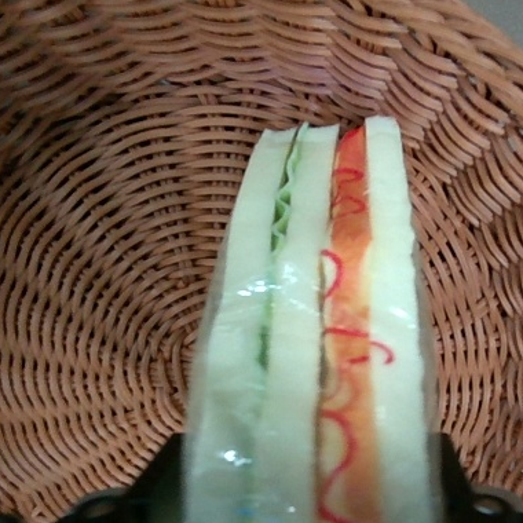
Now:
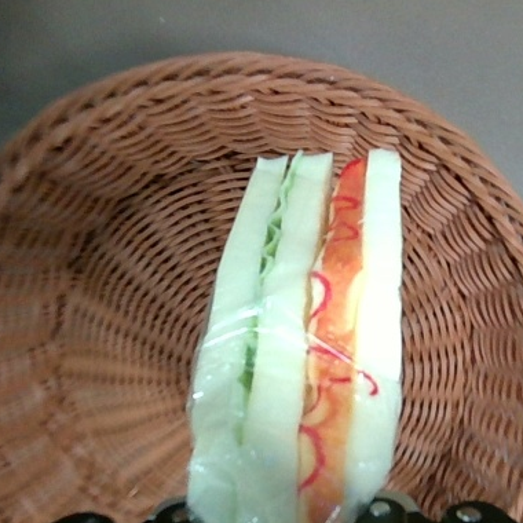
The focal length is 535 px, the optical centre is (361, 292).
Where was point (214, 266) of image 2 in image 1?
[175, 229]
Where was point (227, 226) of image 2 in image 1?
[201, 178]
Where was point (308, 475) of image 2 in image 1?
moved
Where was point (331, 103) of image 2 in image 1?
[367, 12]
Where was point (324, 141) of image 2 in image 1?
[349, 74]
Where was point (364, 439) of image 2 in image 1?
moved
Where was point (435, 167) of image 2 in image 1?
[503, 129]
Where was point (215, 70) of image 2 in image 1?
out of view
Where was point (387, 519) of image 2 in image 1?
on the gripper
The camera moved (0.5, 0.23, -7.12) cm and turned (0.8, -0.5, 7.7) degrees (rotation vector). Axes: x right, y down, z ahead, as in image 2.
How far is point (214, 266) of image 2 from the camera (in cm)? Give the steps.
Match in image 1: (175, 229)
Lens distortion: small
Corrected for the turn = (175, 229) rotated by (-0.8, 0.5, -7.7) degrees = (174, 262)
Parallax in x = 174 - 214 = -40 px
Pixels from centre = 174 - 361 = -187 px
Depth = (focal length * move right - pixels from centre * move ahead) / parallax = (535 * 0.5 - (-187) * (-7.12)) / (-40) = (267.5 - 1331.44) / (-40) = -1063.94 / (-40) = 26.6 cm
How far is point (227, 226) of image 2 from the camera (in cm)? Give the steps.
Match in image 1: (201, 178)
Lens distortion: small
Corrected for the turn = (201, 178) rotated by (-0.8, 0.5, -7.7) degrees = (193, 208)
Parallax in x = 193 - 227 = -34 px
Pixels from centre = 193 - 361 = -168 px
Depth = (focal length * move right - pixels from centre * move ahead) / parallax = (535 * 0.5 - (-168) * (-7.12)) / (-34) = (267.5 - 1196.16) / (-34) = -928.66 / (-34) = 27.3 cm
